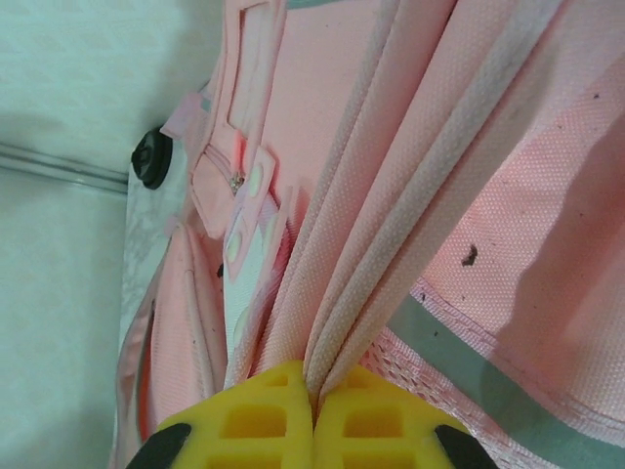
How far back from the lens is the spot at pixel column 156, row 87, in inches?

The spot at pixel column 156, row 87 sits about 18.3 inches away.

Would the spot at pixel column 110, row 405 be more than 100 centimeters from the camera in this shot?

no

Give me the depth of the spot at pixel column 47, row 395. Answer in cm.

Looks like 54.9 centimeters.

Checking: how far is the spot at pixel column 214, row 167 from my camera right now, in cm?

It's 26.5 centimeters away.

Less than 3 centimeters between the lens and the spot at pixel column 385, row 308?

no

